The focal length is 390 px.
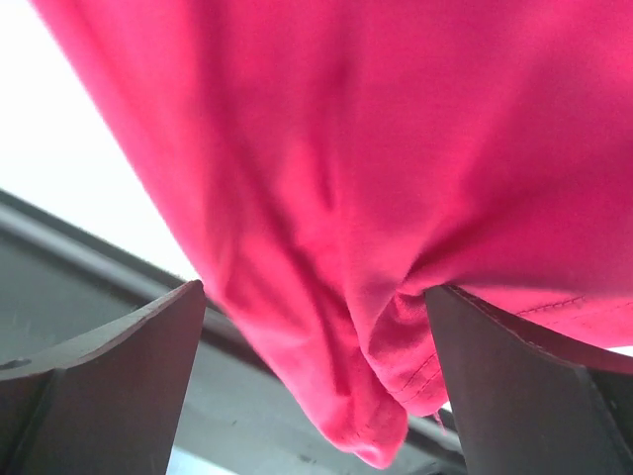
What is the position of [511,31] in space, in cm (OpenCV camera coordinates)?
(4.5, -4.9, 8.8)

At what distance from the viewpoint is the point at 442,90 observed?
97 mm

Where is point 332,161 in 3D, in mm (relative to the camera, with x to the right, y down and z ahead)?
(5, -25, 117)

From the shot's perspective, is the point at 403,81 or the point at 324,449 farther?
the point at 324,449

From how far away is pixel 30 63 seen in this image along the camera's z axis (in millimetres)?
130

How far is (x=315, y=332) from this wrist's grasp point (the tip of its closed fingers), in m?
0.019

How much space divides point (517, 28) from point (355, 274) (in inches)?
3.21

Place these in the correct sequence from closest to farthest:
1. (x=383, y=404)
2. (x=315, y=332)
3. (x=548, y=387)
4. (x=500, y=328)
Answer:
(x=548, y=387)
(x=500, y=328)
(x=315, y=332)
(x=383, y=404)

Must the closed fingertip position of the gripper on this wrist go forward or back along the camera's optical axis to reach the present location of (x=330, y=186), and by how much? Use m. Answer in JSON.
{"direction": "back", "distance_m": 0.027}

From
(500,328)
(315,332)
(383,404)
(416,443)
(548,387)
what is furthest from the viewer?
(416,443)

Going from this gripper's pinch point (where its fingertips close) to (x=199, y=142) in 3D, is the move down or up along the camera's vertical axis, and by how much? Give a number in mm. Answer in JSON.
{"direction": "up", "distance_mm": 48}

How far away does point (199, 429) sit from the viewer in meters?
0.255

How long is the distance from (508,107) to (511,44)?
0.015 meters

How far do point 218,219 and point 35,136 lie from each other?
3.28 inches

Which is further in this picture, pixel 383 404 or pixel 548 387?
pixel 383 404

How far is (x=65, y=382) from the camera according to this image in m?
0.068

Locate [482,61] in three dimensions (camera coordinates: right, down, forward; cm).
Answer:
(4.0, -4.4, 9.3)

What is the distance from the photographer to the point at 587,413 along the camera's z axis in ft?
0.201

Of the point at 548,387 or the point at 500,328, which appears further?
the point at 500,328

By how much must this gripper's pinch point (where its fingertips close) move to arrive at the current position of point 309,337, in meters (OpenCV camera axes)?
(-0.002, 0.021, 0.007)

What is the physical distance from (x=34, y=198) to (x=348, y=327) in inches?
5.84

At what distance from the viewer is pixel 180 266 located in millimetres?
174

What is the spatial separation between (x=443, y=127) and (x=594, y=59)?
0.035 metres

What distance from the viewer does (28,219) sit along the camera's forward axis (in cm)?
17.8

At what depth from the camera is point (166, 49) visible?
10.3 cm

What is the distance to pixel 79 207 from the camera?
166mm

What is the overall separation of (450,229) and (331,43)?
6.4 centimetres
